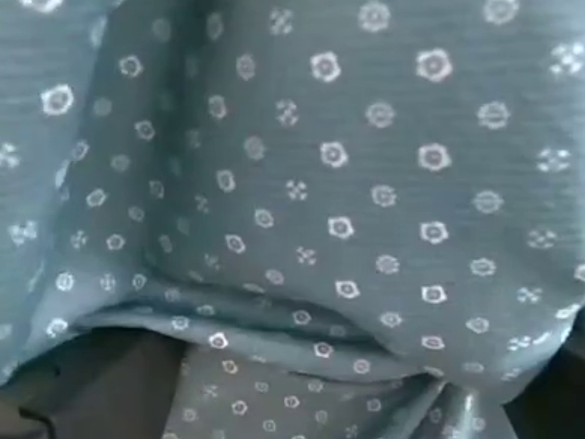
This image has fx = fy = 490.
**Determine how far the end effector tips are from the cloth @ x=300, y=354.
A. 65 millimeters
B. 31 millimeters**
B.

